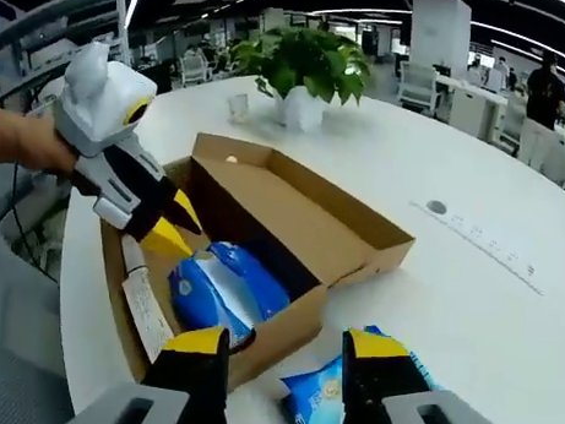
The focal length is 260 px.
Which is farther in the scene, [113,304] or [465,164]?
[465,164]

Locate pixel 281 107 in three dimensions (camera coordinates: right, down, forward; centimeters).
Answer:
(-0.4, -29.2, 68.4)

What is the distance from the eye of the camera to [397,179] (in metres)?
0.477

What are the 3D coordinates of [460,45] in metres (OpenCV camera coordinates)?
(3.495, -3.269, 3.423)

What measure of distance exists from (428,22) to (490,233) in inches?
219.23

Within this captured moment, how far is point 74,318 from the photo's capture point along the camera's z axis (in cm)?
23.3

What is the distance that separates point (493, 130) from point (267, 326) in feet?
11.421

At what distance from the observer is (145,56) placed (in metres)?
4.489

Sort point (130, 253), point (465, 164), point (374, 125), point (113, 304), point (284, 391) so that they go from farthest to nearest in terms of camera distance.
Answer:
1. point (374, 125)
2. point (465, 164)
3. point (130, 253)
4. point (284, 391)
5. point (113, 304)

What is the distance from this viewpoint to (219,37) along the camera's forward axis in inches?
201.91

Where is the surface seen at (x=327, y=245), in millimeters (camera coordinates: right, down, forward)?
(46, 34, 258)

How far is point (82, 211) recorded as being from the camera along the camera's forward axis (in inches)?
16.49

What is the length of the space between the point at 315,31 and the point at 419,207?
0.482 metres

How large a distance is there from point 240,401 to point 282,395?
37 mm

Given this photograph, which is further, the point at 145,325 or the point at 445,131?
the point at 445,131

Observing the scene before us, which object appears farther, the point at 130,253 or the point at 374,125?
the point at 374,125

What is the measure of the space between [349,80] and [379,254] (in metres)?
0.523

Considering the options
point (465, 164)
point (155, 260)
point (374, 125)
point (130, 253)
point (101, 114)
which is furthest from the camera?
point (374, 125)

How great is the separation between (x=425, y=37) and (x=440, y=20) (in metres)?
0.537

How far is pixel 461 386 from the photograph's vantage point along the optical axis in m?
0.167

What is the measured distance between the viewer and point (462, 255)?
0.309 meters

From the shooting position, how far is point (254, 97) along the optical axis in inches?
42.30

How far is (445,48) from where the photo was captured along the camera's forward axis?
356.4cm
